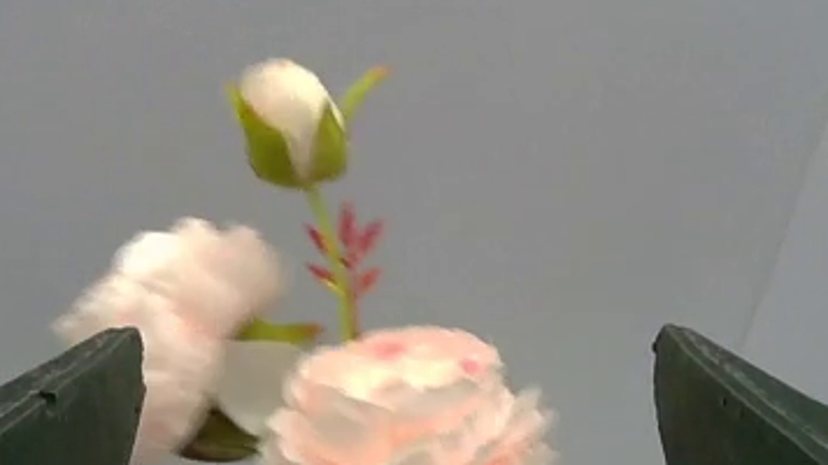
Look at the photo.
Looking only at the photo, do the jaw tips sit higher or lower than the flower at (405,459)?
higher
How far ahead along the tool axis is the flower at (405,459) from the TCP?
14 millimeters
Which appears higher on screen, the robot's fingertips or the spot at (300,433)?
the robot's fingertips
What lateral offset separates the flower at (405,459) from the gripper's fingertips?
right by 2 millimeters
